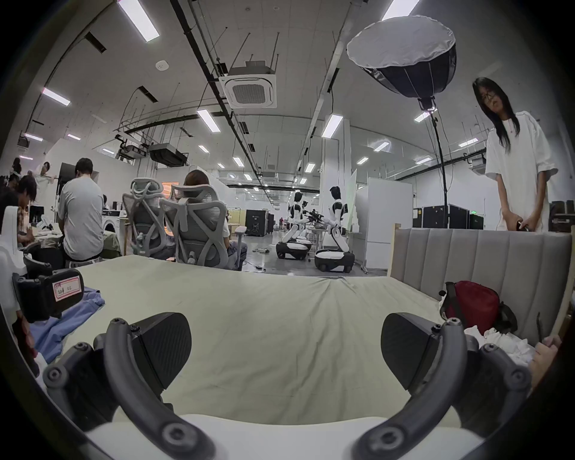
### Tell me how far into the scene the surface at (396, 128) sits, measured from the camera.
approx. 5.06 metres

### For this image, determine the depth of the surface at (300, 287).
approx. 0.84 metres

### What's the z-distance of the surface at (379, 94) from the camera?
approx. 3.56 metres

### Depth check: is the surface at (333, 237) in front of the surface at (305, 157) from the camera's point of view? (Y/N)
Y

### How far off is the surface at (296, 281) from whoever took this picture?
approx. 0.93 metres

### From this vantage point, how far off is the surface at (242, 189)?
approx. 7.77 metres

